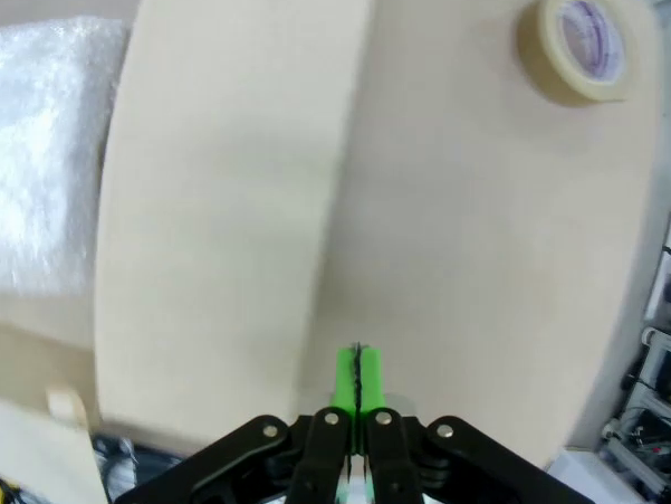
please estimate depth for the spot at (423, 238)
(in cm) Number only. 32.0
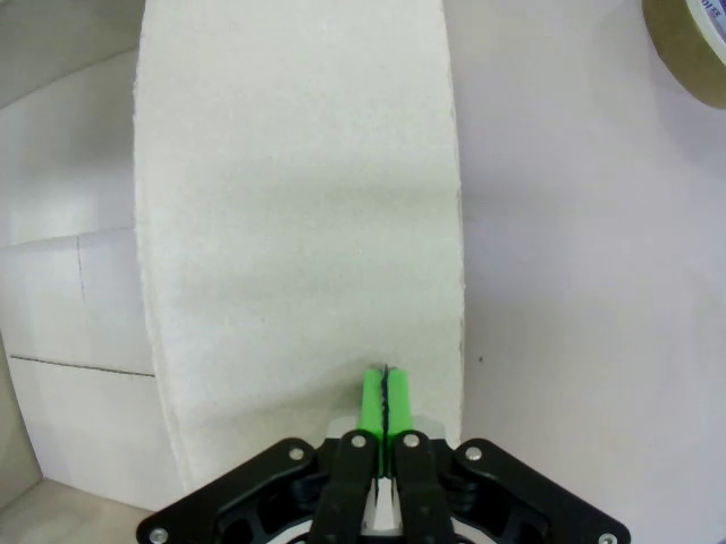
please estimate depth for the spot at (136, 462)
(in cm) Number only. 25.1
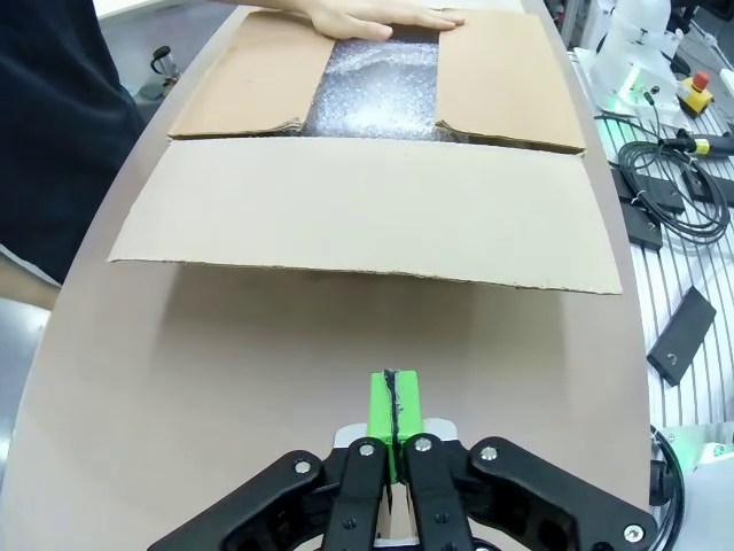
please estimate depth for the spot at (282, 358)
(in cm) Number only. 33.2
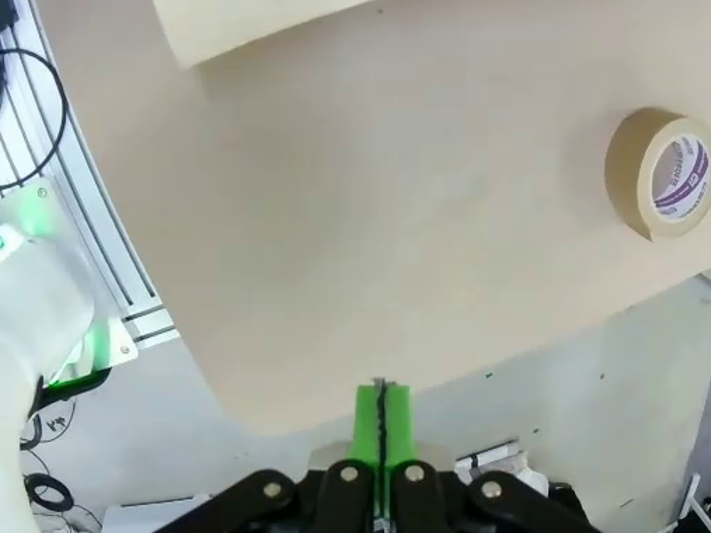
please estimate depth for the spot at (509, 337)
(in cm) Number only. 46.5
